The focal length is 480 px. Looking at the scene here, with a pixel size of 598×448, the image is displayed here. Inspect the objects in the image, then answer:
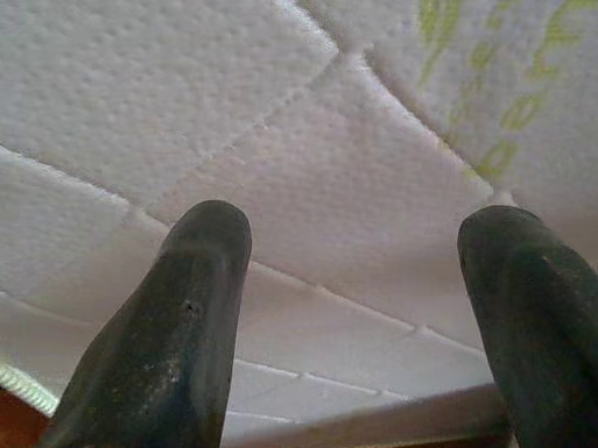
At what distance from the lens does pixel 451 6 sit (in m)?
0.121

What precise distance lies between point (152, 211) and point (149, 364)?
13.9 centimetres

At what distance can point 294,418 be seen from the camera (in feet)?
1.726

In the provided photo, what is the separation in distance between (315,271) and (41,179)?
130mm

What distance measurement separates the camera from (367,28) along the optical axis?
0.412 ft

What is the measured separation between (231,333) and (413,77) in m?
0.097

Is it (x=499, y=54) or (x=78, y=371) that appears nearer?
(x=78, y=371)

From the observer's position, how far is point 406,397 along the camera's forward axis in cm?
49.4

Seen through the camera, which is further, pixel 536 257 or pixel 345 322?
pixel 345 322

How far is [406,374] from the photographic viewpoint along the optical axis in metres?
0.424

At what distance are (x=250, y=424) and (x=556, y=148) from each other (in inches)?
17.95

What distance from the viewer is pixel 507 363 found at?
0.077 metres

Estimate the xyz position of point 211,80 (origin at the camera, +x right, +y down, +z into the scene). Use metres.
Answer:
(-0.025, -0.041, 0.137)

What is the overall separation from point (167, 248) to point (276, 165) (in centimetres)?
9.4

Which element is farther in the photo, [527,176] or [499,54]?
[527,176]

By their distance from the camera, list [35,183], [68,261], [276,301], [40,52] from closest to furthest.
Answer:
[40,52] → [35,183] → [68,261] → [276,301]

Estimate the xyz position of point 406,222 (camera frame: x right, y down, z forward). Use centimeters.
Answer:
(4.8, 0.0, 21.2)

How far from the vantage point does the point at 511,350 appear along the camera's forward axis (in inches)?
2.96

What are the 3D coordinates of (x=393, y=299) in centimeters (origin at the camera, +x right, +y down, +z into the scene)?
(5.7, 4.6, 28.3)

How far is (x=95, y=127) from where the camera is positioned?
0.150 meters

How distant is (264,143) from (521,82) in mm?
86

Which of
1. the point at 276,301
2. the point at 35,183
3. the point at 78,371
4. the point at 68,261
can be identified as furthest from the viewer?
the point at 276,301

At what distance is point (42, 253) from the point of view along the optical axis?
0.213 metres
